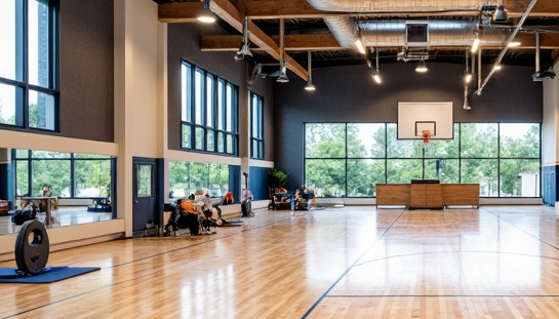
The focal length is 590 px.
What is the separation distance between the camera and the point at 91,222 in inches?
461

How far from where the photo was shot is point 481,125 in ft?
72.5

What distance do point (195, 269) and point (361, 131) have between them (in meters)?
16.1

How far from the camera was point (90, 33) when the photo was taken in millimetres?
11940

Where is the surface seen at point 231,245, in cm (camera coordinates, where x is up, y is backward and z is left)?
(-150, -1082, 73)

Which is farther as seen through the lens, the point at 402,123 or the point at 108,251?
the point at 402,123

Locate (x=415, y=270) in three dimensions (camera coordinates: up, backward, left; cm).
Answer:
(-139, -719, -173)

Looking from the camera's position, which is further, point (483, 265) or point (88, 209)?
point (88, 209)

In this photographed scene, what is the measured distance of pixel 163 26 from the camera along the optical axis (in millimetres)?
14182

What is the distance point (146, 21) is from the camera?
44.5 ft

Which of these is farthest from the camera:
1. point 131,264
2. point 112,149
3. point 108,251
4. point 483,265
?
point 112,149

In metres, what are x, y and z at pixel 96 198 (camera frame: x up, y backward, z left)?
(-0.71, -12.23, 3.26)

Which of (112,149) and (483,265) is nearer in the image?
(483,265)

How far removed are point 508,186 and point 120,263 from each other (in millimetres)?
17281

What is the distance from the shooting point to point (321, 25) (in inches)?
742

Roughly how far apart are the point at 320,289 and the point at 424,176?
17397 mm

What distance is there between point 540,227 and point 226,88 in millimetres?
10546

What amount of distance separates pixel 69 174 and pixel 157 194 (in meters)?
2.89

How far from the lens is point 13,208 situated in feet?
32.6

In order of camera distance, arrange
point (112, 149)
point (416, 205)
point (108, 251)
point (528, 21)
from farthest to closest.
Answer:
point (416, 205) → point (528, 21) → point (112, 149) → point (108, 251)

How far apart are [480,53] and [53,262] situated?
580 inches

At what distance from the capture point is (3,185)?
9.80m

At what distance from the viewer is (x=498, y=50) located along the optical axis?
61.2 ft
